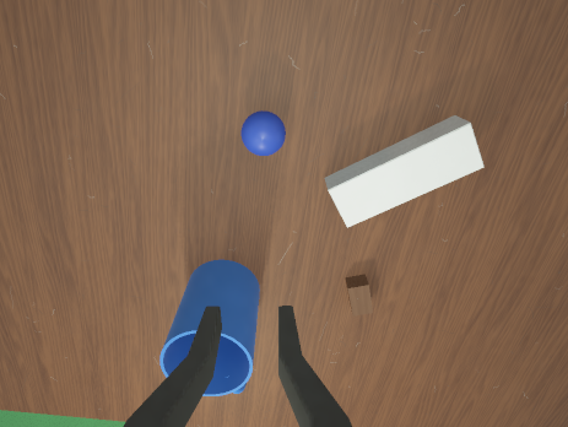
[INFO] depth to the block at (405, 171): 0.324 m
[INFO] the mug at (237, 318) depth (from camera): 0.337 m
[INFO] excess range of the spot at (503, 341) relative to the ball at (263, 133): 0.159 m
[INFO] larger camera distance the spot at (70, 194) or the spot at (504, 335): The spot at (504, 335)
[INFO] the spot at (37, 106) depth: 0.330 m
